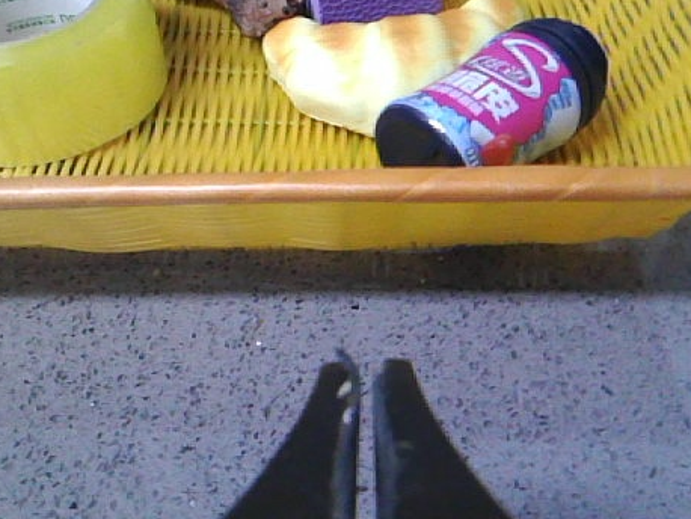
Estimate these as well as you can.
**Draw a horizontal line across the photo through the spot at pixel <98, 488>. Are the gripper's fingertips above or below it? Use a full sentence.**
The gripper's fingertips appear above the spot at pixel <98, 488> in the photo.

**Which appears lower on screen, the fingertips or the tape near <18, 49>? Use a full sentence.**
The fingertips are lower in the image.

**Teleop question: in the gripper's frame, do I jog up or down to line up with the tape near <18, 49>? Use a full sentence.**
To aim directly at the tape near <18, 49>, the end effector must shift, in its own frame, up.

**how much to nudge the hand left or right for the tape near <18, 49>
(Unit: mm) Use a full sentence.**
For the fingers to line up with the tape near <18, 49>, the hand should shift 129mm left.

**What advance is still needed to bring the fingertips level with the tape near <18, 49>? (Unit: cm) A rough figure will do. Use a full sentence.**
The along-axis distance from the fingertips to the tape near <18, 49> works out to 19cm.

